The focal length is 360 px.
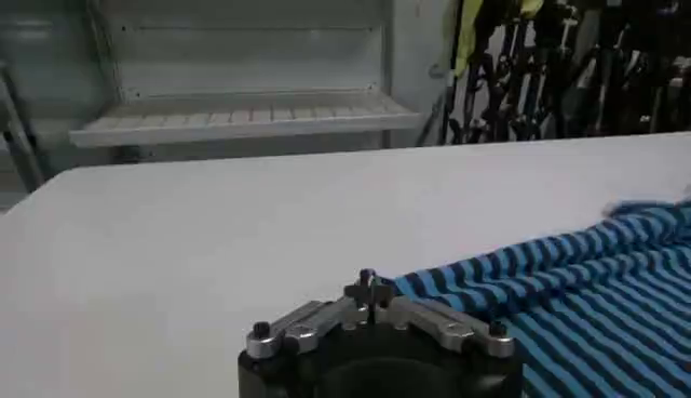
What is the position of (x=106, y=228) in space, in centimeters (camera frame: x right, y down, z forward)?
(-23.7, 2.5, 34.9)

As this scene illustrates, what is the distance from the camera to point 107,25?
3.482ft

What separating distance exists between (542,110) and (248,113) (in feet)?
3.816

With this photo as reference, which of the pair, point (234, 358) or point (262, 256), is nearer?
point (234, 358)

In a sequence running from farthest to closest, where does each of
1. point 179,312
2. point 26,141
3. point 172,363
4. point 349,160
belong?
1. point 26,141
2. point 349,160
3. point 179,312
4. point 172,363

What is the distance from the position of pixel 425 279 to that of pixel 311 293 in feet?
0.286

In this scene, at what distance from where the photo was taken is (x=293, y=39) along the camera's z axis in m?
1.195

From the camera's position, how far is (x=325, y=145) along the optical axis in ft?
4.389

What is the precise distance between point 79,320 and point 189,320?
0.076m

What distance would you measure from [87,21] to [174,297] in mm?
1141

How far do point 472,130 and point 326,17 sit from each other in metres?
0.613

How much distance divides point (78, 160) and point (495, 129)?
1176mm

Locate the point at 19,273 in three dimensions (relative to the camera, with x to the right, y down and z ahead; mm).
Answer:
(-265, 56, 287)

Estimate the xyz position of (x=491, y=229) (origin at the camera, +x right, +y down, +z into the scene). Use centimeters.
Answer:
(14.4, 2.6, 35.3)

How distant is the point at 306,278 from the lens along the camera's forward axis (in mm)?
285

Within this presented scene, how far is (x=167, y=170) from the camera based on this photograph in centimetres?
48.4

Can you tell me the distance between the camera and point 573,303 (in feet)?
0.828

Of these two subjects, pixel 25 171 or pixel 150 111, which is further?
pixel 150 111

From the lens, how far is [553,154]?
1.828ft

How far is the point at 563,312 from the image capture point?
245 mm

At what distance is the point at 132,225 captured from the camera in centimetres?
35.6

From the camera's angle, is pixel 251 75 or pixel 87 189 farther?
pixel 251 75

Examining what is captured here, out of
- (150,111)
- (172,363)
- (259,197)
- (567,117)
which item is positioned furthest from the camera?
(567,117)
